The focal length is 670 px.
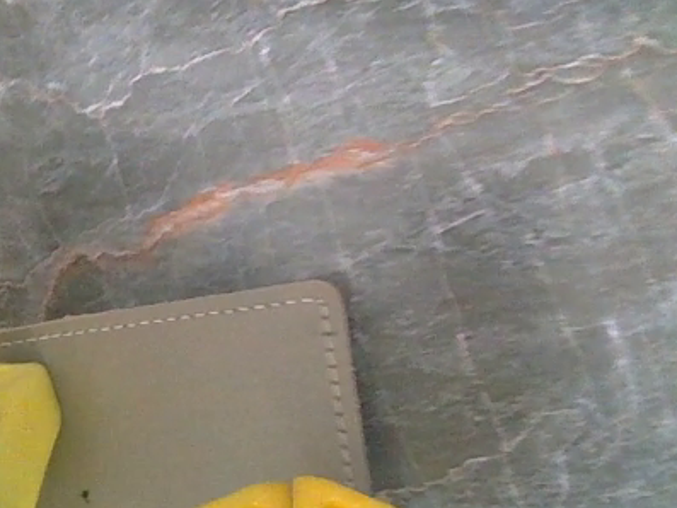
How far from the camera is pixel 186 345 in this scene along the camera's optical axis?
0.434 feet

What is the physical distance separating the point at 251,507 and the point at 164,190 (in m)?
0.079

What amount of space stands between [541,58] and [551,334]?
2.02 inches

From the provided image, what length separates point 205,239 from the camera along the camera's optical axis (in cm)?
13.9

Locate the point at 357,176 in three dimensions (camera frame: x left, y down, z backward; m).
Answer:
(-0.004, -0.015, -0.133)

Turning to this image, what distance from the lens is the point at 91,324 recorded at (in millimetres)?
137

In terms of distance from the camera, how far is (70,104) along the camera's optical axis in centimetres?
14.4

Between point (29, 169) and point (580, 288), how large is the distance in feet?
0.390

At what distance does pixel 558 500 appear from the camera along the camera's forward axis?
0.128 m

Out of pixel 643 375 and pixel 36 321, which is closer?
pixel 643 375

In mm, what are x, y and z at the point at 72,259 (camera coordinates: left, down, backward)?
(59, 1, -145)

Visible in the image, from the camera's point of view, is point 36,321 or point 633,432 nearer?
point 633,432

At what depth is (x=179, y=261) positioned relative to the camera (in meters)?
0.140

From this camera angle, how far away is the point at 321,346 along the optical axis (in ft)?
0.417

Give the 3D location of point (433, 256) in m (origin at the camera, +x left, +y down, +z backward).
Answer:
(-0.018, 0.001, -0.131)

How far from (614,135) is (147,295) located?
0.098 metres

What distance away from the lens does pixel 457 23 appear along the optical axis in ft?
0.421

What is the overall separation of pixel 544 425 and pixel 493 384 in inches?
0.47

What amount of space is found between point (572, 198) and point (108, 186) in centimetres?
9.5

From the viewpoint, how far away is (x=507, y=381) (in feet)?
0.423
